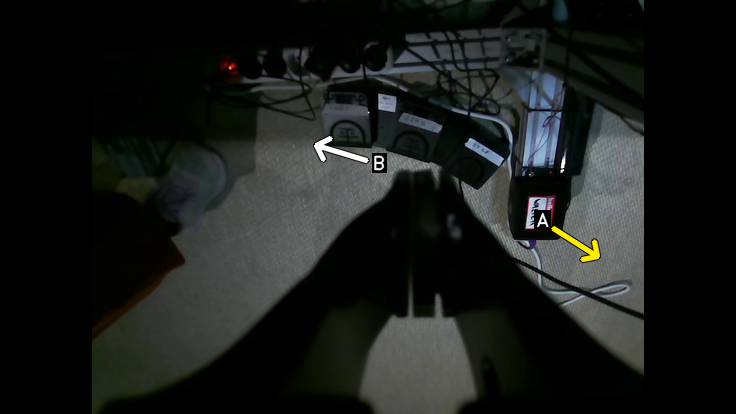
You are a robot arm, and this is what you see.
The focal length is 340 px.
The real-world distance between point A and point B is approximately 35.3 cm.
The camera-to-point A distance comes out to 37.9 cm.
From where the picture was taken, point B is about 35.6 cm away.
